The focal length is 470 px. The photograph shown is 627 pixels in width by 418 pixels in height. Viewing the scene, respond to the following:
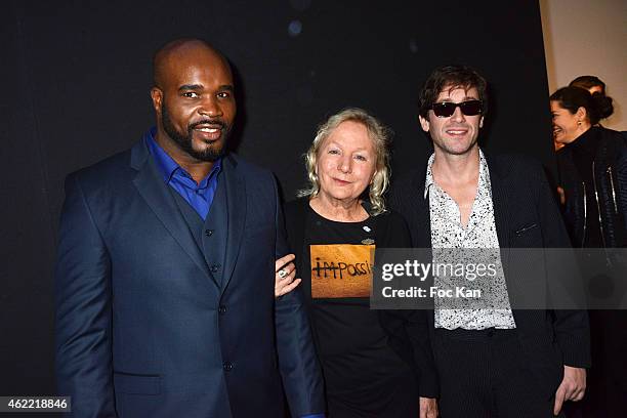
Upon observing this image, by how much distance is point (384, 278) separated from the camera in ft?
7.47

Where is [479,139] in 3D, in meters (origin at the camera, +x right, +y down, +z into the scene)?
(1.11, -0.46, 3.12)

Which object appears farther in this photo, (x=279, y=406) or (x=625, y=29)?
(x=625, y=29)

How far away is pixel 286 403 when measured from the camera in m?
2.63

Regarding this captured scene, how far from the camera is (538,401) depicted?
2201 mm

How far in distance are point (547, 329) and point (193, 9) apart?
236 cm

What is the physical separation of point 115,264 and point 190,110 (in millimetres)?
583

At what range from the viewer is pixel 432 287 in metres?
2.34

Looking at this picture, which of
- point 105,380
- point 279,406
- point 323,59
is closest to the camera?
point 105,380

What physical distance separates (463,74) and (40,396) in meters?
2.52

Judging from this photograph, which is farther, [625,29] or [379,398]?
[625,29]

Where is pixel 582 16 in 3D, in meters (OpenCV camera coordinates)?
(3.50, -2.50, 6.10)

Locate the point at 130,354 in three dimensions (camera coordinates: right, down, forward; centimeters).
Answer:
(-62, 49, 158)

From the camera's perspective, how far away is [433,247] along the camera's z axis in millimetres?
2336

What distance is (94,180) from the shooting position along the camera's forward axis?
62.0 inches

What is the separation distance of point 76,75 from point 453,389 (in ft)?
7.50

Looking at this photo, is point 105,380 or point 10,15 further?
point 10,15

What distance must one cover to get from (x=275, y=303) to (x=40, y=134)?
1275mm

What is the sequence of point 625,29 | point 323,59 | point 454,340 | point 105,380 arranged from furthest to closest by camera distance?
1. point 625,29
2. point 323,59
3. point 454,340
4. point 105,380

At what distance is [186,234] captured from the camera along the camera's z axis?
159 cm

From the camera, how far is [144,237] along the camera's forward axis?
156 centimetres

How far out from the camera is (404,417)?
2.18 meters

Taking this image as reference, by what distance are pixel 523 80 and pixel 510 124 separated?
1.03 ft
